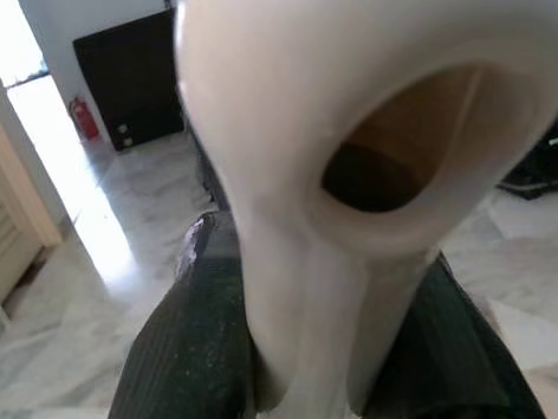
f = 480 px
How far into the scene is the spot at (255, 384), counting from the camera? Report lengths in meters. Around 0.067 m.
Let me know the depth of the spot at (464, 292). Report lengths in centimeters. The depth is 7.7 cm.
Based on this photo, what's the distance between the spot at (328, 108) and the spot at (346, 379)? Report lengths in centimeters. Approximately 3.8 cm.
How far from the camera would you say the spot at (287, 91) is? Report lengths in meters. I'd estimate 0.050 m.
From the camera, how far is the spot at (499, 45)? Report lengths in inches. 2.1 in from the camera.
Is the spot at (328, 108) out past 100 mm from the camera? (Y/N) N
